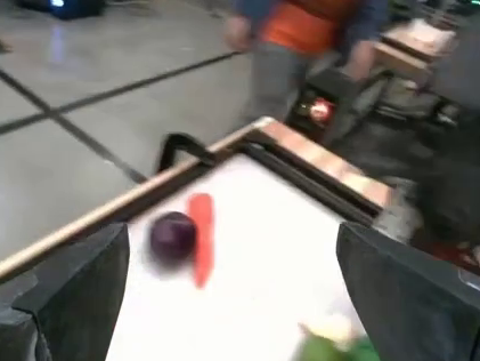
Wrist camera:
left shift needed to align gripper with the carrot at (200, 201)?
Yep
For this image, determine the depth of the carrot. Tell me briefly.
Roughly 55.1 centimetres from the viewpoint.
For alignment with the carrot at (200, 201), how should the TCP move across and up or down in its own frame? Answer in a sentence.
It's 1.1 centimetres left and 16.6 centimetres down.
